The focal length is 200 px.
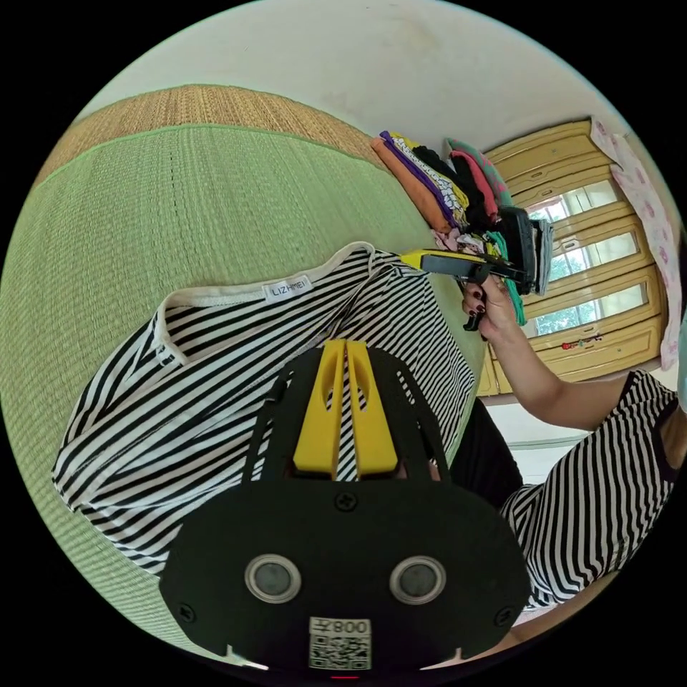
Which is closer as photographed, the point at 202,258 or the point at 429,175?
the point at 202,258

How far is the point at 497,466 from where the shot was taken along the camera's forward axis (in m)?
0.484

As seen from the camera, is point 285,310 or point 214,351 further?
point 285,310

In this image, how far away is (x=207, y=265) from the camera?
7.29 inches

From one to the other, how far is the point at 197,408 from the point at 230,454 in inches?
2.00

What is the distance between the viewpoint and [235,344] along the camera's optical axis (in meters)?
0.188

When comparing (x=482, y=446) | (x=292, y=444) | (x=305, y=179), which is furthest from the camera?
(x=482, y=446)

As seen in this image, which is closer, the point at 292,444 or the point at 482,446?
the point at 292,444

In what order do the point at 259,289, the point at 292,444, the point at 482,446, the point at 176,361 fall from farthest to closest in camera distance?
the point at 482,446 > the point at 259,289 > the point at 176,361 > the point at 292,444

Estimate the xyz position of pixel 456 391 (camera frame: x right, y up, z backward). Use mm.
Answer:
(289, -112, -476)

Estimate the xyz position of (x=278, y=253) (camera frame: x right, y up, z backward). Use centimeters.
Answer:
(-9.2, 12.9, -24.9)

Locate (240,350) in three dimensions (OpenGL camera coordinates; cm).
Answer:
(-10.7, -0.2, -18.8)

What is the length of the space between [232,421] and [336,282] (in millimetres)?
235

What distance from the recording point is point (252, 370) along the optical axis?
19.1 centimetres

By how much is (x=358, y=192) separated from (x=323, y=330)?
15.98 inches

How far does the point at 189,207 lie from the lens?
171 mm

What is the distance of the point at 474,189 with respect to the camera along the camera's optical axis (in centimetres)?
57.6

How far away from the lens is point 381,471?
6.2 cm

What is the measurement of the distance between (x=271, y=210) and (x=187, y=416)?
293mm

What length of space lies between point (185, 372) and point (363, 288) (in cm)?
28.4

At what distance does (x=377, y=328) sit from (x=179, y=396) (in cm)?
28.6

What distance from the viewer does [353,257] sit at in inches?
13.26

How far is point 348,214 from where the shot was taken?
0.371 meters
